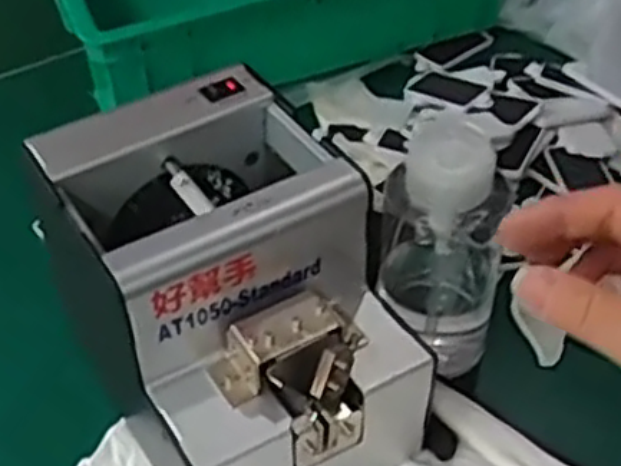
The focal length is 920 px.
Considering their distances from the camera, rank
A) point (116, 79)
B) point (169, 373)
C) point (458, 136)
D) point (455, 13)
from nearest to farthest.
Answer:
1. point (169, 373)
2. point (458, 136)
3. point (116, 79)
4. point (455, 13)

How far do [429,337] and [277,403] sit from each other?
138 millimetres

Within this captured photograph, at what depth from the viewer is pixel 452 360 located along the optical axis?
516 mm

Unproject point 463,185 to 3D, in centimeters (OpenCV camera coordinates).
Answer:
(7.1, -2.1, 43.8)

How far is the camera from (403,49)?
2.445 feet

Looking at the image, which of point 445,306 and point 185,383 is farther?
point 445,306

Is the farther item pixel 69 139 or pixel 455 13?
pixel 455 13

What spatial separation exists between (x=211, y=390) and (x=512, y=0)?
0.45 meters

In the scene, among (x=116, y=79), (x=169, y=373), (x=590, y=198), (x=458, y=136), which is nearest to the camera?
(x=590, y=198)

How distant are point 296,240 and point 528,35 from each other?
398 mm

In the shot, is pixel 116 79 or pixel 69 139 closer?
pixel 69 139

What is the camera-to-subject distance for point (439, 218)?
1.494 feet

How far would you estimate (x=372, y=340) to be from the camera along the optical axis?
42.8 cm

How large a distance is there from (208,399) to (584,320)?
0.529 ft

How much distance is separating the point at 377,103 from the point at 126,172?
0.949 feet

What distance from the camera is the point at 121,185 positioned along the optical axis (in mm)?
444

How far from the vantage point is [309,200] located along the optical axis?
1.350 ft

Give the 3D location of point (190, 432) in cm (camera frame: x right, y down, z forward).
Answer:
(-5.2, 8.7, 39.2)

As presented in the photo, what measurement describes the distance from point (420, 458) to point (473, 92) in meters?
0.30

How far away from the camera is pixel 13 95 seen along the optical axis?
2.290ft

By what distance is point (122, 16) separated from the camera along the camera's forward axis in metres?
0.82

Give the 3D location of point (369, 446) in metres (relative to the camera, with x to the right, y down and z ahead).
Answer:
(0.030, 0.110, 0.469)

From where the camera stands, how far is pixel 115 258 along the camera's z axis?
37.8 centimetres
